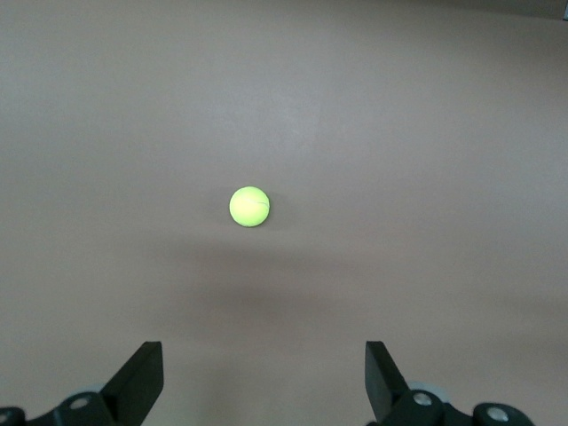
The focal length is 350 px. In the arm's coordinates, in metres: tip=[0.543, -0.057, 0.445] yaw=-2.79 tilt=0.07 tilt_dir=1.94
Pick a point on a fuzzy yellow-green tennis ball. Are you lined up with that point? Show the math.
Fuzzy yellow-green tennis ball: at (249, 206)
Going straight down, the gripper lands at: (280, 212)
Error right in the picture ~ -0.048 m
Error up in the picture ~ 0.020 m
Picture right, in the arm's axes = (cos(yaw), sin(yaw)) = (cos(-2.79), sin(-2.79)) = (-0.939, -0.344)
Picture up, in the arm's axes = (-sin(yaw), cos(yaw)) = (0.344, -0.939)
Move = error right * picture right + error up * picture up = -0.048 * (-0.939, -0.344) + 0.020 * (0.344, -0.939) = (0.052, -0.002) m
Target = tip + move = (0.543, -0.057) + (0.052, -0.002) = (0.595, -0.059) m
Distance to move = sqrt(0.052**2 + (-0.002)**2) = 0.052 m
Lined up (within 0.02 m)? 0.052 >= 0.02, so no
